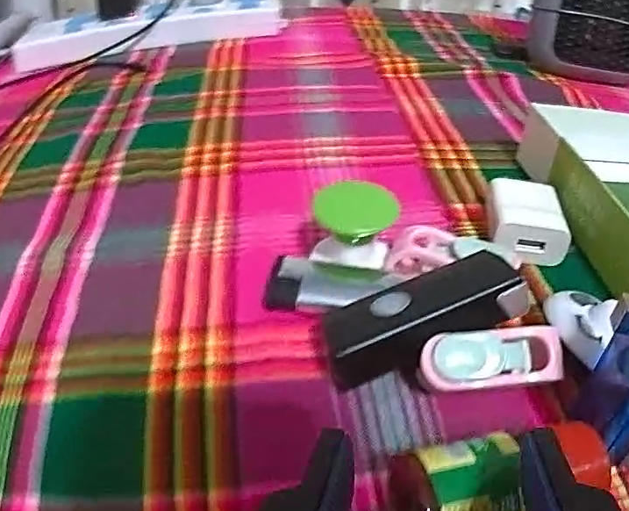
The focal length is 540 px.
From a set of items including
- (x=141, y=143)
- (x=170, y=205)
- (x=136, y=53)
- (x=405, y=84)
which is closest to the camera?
(x=170, y=205)

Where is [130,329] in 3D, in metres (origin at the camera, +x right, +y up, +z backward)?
(-0.070, -0.026, -0.195)

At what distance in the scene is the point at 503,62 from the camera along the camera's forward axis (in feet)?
1.44

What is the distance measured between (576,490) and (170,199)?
224 millimetres

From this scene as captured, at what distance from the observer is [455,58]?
434 mm

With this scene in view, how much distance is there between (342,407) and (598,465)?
0.08 meters

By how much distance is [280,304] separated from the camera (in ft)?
0.64

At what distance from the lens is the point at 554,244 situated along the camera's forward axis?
8.46 inches

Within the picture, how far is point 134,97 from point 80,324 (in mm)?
213

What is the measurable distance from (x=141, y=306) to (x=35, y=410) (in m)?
0.06

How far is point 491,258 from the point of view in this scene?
0.574ft

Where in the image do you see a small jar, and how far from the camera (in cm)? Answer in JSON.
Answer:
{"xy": [461, 499], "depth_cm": 11.2}

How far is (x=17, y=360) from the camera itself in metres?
0.18

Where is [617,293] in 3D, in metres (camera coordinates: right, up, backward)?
(0.126, -0.015, -0.201)

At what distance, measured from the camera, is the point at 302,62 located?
40.3 centimetres

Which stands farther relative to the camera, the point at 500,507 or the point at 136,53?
the point at 136,53

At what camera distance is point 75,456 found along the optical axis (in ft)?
0.51
